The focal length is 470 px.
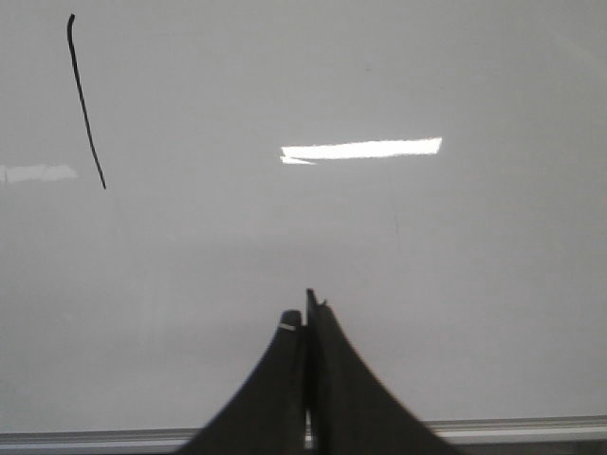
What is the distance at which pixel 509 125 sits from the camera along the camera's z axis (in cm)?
33.7

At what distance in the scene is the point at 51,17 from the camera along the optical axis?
0.356 m

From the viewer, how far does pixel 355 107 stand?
34.1 cm

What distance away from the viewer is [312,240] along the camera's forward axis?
1.152ft

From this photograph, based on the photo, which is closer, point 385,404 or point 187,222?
point 385,404

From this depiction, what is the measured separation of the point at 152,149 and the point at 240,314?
0.468ft

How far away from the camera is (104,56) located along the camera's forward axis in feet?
1.163

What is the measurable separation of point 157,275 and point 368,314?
16.4cm

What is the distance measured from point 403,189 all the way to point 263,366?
0.274 metres

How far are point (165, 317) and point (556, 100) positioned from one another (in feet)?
1.073

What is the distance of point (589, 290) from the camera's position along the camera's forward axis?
1.143ft

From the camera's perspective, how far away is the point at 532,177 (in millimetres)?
337

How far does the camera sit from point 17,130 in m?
0.361

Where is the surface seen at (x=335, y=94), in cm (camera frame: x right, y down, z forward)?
(2.5, -8.9, 34.1)

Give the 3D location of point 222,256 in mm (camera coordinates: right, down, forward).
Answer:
(-60, 30, 357)

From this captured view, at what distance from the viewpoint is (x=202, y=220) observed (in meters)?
0.356

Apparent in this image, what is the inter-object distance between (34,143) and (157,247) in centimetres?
12.3

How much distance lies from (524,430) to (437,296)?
0.126 m

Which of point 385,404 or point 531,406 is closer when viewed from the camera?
point 385,404

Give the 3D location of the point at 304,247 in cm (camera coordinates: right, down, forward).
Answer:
(0.3, 2.4, 35.1)
